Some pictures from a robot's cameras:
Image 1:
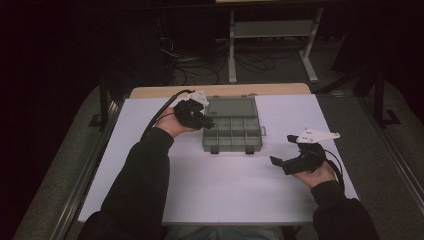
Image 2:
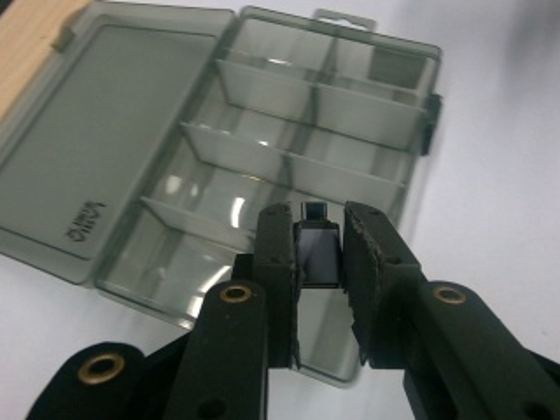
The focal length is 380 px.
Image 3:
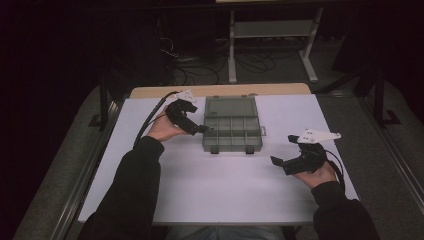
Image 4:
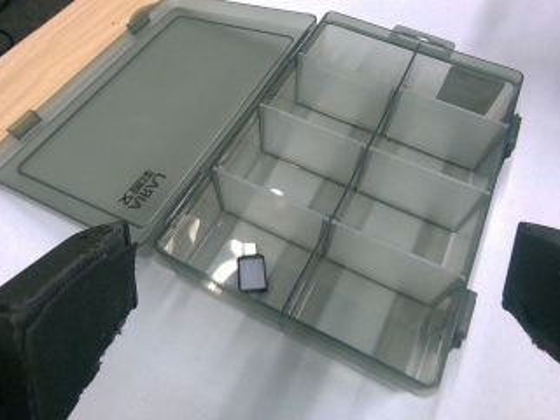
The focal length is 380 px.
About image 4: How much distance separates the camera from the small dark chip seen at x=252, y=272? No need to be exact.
About 8 in
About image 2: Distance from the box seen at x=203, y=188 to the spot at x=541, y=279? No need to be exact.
About 8 in
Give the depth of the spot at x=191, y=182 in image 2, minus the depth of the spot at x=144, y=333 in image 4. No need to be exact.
2 in
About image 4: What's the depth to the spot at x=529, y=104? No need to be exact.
About 11 in
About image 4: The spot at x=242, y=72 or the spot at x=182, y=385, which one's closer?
The spot at x=182, y=385
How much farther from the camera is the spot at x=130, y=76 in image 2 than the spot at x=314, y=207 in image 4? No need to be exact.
2 in
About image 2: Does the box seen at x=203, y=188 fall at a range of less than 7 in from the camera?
No
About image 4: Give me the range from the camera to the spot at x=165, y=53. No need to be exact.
About 11 in
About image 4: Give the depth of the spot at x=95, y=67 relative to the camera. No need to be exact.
About 11 in
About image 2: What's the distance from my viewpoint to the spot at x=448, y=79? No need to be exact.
About 10 in
